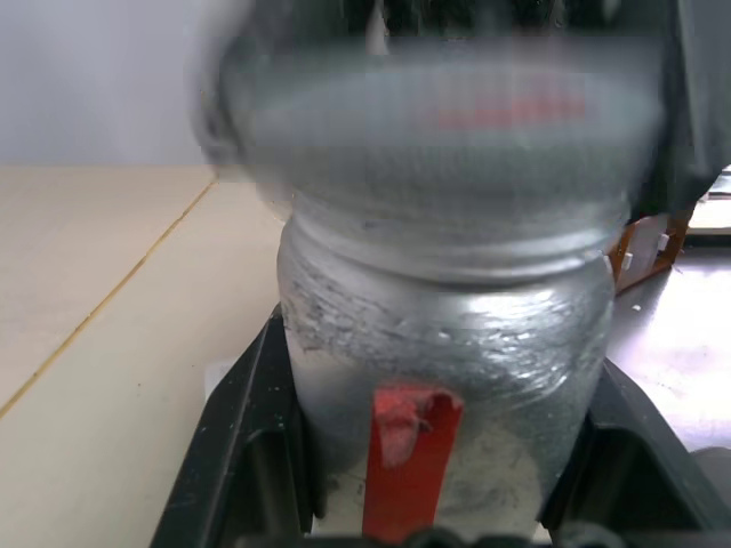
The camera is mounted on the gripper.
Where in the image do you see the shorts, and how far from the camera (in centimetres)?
not in the image
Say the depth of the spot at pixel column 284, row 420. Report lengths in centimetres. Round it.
about 6 centimeters
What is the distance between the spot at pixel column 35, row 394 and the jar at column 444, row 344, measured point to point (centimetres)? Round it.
about 31 centimeters
